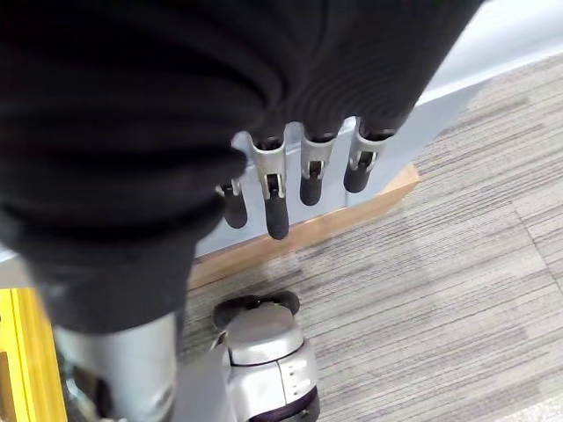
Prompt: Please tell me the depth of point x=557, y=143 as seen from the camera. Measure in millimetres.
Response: about 588 mm

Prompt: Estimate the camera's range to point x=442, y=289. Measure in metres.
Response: about 0.564 m

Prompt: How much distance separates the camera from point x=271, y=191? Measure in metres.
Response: about 0.160 m

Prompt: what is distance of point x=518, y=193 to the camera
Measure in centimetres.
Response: about 57.9 cm

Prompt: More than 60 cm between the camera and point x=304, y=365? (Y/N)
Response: N

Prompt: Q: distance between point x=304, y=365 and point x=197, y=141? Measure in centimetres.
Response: about 28.8 cm

